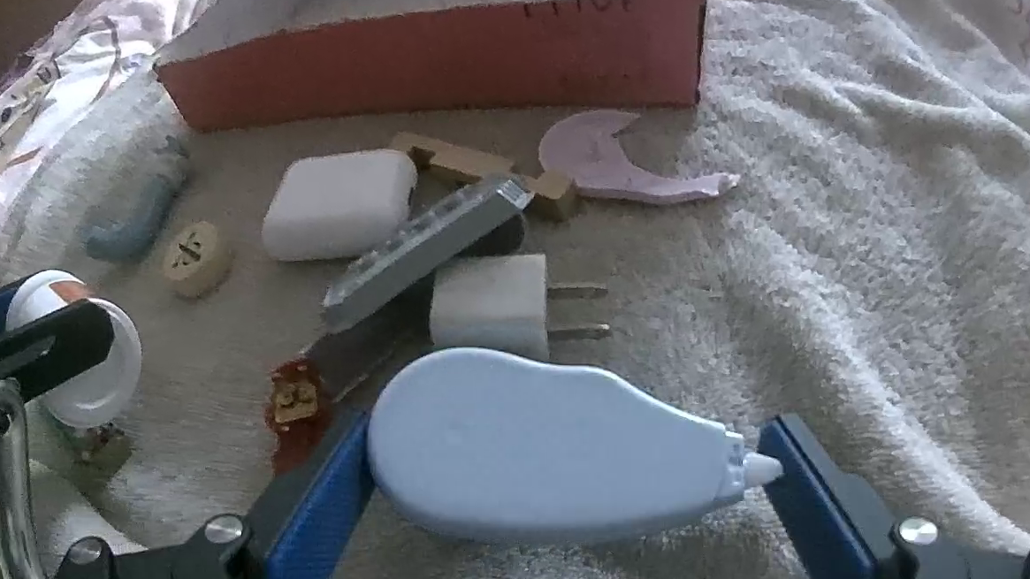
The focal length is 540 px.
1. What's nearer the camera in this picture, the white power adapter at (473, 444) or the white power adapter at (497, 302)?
The white power adapter at (473, 444).
